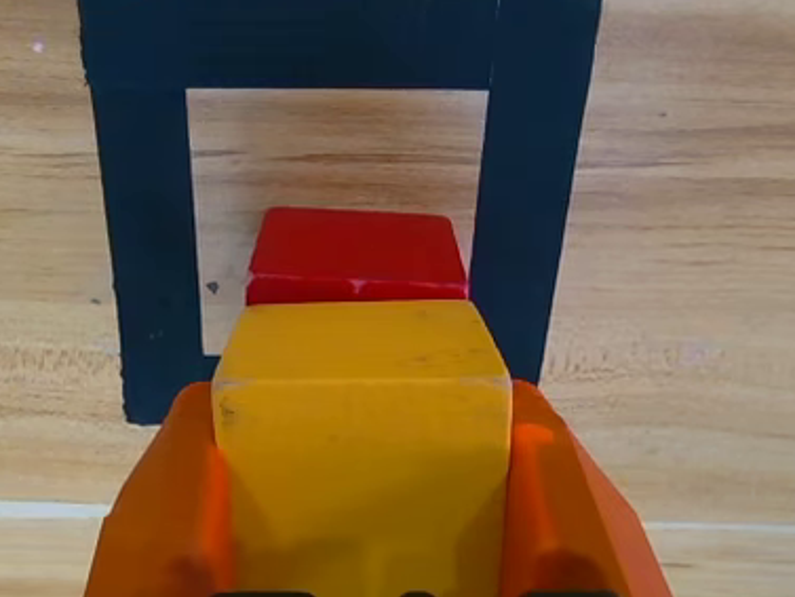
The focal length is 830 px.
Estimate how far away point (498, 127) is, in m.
0.172
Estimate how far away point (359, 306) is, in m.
0.141
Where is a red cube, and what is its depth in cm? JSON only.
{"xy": [357, 258], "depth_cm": 15.3}
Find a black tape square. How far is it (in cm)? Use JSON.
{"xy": [138, 159], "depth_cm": 17.7}
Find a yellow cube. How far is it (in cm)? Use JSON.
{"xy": [363, 433], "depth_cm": 11.9}
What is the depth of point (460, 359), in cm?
12.2
